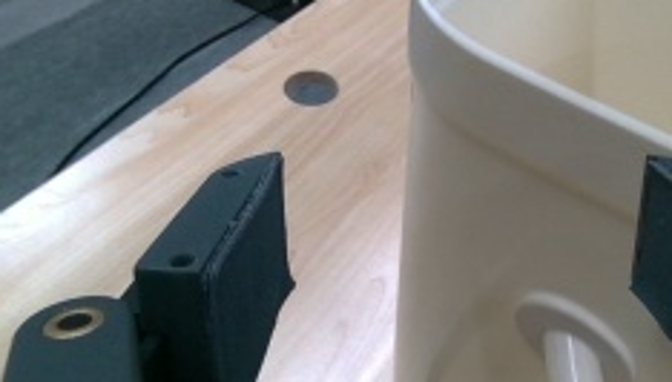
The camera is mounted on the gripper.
Estimate the depth separation of point [202, 7] relative to point [541, 228]. [cm] Roughly is fine.
=> 164 cm
Farther one, point [58, 133] or point [234, 351]?
=> point [58, 133]
Which is at less depth: point [84, 351] or point [245, 58]?
=> point [84, 351]
Give me the range from the camera to point [242, 7]. [cm] Roughly is fine.
=> 178 cm
Say how far point [202, 7] is from point [242, 7]. [cm] Roughly is fine.
=> 11 cm
need distance point [234, 351] to point [541, 228]
[cm] Roughly is fine.
=> 9 cm
